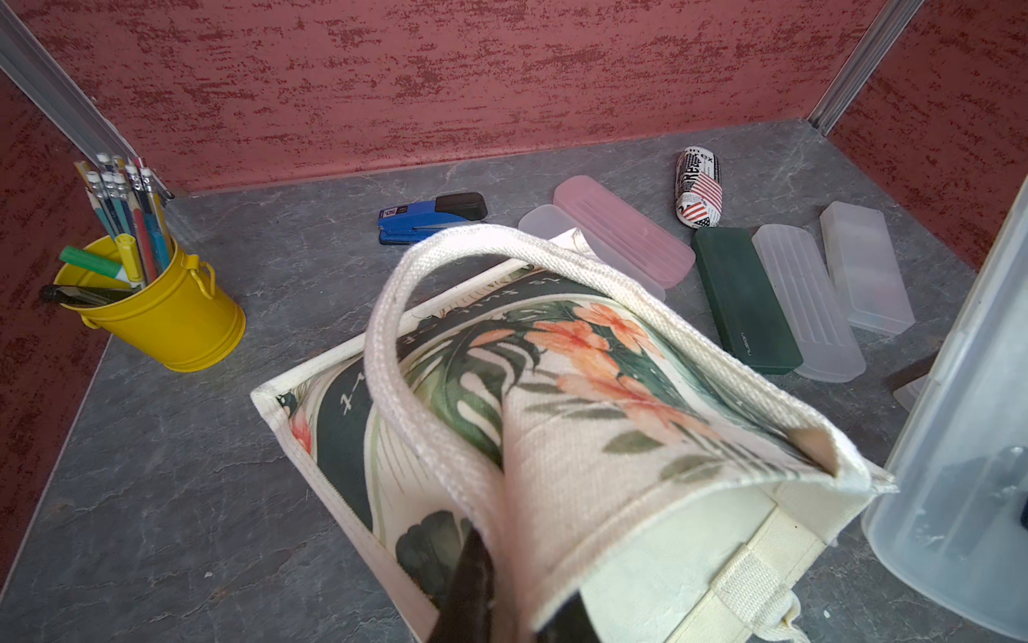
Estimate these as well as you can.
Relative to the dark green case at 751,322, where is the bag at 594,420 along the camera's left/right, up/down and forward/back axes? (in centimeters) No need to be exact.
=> left 26 cm, down 2 cm and back 34 cm
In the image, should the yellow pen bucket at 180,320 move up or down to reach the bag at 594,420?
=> down
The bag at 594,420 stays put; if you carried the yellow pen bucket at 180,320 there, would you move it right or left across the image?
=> right
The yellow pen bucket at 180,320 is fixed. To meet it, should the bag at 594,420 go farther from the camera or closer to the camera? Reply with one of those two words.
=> farther
